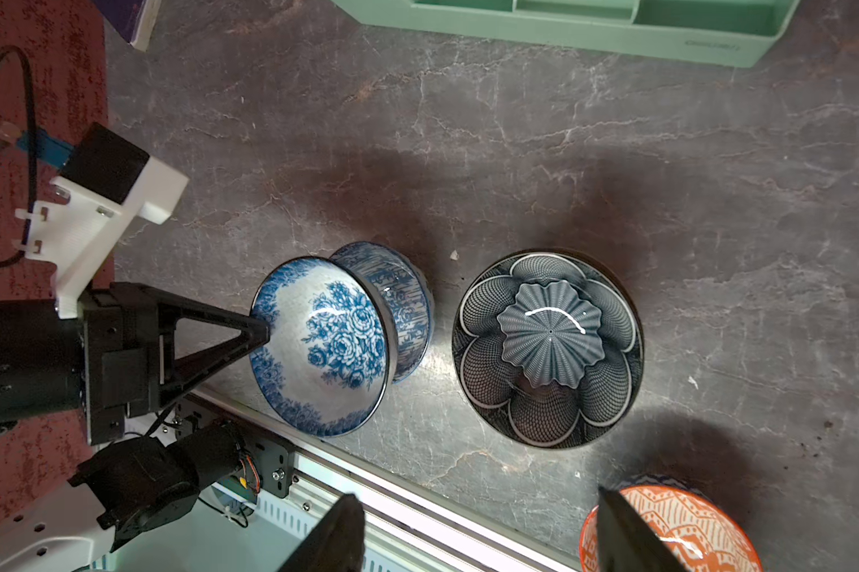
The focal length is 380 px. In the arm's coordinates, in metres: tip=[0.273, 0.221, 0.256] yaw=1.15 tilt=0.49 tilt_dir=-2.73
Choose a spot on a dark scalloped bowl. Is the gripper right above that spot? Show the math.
Dark scalloped bowl: pixel (550, 349)
Spot straight below the gripper: (572, 342)
Gap right in the image: about -0.016 m
Gap up in the image: about -0.007 m
Image right, in the arm's axes = (cos(yaw), sin(yaw)) = (cos(1.15), sin(1.15)) = (0.408, 0.913)
Image up, in the arm's axes = (-sin(yaw), cos(yaw)) = (-0.913, 0.408)
Move = gap right * image right + gap up * image up = -0.016 * (0.408, 0.913) + (-0.007) * (-0.913, 0.408) = (0.000, -0.017) m
Goal = tip + move = (0.273, 0.221) + (0.000, -0.017) = (0.273, 0.204) m
Length of the move = sqrt(0.000^2 + (-0.017)^2) = 0.017 m
Lined up (within 0.02 m)? 0.017 < 0.02, so yes
